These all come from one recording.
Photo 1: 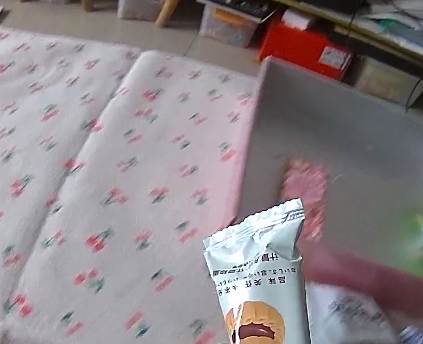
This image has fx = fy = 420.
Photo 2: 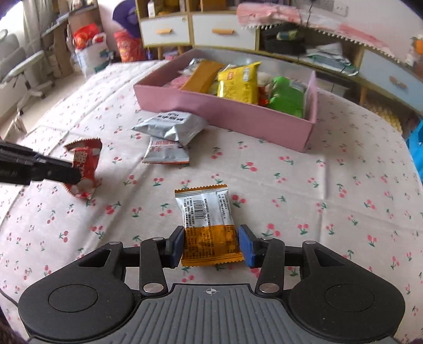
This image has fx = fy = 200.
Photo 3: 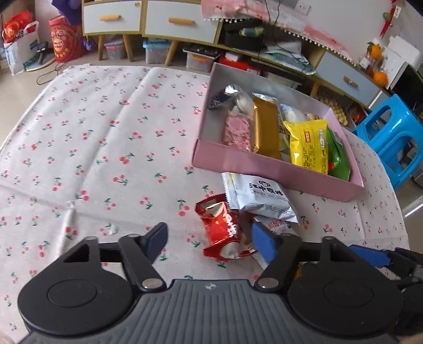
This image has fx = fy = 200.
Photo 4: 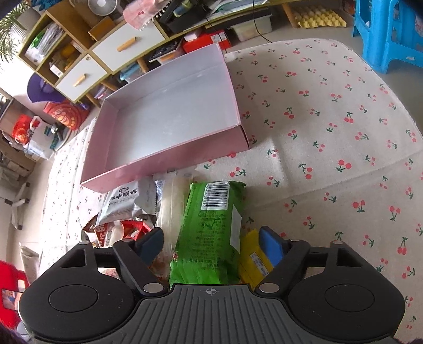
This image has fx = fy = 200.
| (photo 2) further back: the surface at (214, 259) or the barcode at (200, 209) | the barcode at (200, 209) |
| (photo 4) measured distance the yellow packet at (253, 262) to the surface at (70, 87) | 135 cm |
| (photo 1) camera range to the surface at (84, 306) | 23 cm |
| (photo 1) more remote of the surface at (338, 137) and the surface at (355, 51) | the surface at (355, 51) |
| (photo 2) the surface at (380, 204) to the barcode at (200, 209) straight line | 21 cm |
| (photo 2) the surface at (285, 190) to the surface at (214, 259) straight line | 10 cm |
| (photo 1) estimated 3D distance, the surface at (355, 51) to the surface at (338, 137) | 73 cm |
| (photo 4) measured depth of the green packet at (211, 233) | 14 cm |
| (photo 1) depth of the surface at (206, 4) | 104 cm |
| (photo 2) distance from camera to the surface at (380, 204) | 17 cm |
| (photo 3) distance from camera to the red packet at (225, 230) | 16 cm |
